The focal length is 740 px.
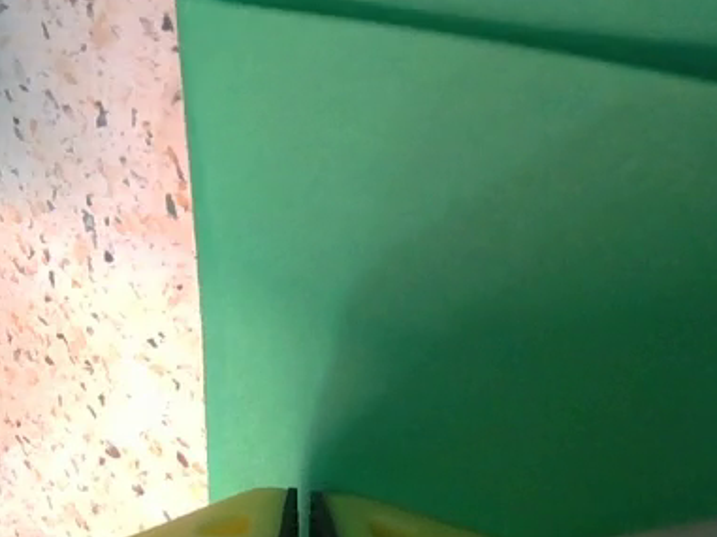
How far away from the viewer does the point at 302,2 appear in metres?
0.07

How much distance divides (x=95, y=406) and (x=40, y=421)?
24 mm

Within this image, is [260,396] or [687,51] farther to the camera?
[260,396]

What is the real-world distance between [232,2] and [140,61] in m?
0.02

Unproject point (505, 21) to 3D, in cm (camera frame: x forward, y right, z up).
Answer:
(6.0, 1.2, 2.0)

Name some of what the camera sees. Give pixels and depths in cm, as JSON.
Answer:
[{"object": "paper", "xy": [542, 264], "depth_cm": 6.5}]

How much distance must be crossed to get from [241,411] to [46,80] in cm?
5.6

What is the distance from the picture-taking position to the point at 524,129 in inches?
2.46

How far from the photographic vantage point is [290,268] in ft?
0.28

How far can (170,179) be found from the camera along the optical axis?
9.3 centimetres

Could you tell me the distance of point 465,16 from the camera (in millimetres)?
62

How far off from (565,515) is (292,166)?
0.04m

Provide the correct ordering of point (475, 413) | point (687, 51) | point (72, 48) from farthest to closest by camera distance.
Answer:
1. point (72, 48)
2. point (475, 413)
3. point (687, 51)

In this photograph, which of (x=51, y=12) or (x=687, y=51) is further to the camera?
(x=51, y=12)

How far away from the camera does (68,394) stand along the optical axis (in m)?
0.13

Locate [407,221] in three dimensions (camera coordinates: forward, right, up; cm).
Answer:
(7.2, 0.5, 0.5)

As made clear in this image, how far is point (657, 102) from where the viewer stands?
2.19 inches

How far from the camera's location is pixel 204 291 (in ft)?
0.31
